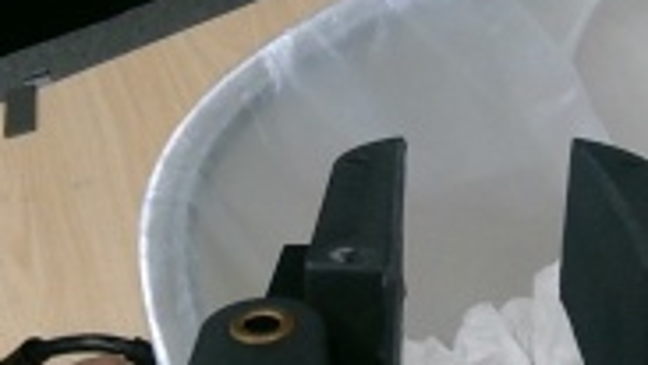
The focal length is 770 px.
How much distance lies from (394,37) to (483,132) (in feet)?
0.157

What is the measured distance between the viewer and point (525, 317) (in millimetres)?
278

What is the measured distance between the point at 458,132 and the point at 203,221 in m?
0.089

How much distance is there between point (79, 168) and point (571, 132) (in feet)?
1.207

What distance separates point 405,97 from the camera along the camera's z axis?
0.234 meters

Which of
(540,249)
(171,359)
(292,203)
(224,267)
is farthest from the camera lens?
(540,249)

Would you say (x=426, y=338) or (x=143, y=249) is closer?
(x=143, y=249)

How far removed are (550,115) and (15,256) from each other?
367mm

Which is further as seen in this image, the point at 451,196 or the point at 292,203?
the point at 451,196

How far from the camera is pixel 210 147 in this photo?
20.8 centimetres

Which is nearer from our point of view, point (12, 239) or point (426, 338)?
point (426, 338)

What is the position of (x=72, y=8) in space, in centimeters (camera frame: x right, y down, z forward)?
(-41.6, -29.2, 132.8)

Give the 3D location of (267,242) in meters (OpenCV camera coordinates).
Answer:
(-0.016, 0.017, 0.229)

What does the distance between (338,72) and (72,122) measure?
373 millimetres

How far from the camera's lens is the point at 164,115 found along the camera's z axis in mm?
540

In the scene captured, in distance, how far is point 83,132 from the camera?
54.4cm

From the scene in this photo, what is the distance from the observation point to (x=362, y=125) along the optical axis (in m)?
0.234

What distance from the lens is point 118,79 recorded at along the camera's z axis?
0.568m

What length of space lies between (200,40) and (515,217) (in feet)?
1.190

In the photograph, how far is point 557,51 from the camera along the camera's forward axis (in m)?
0.238

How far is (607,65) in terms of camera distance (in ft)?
0.825

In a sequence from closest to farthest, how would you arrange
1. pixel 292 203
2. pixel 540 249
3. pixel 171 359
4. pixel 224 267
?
pixel 171 359 → pixel 224 267 → pixel 292 203 → pixel 540 249

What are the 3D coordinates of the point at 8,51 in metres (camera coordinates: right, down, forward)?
(-0.527, -0.223, 1.354)
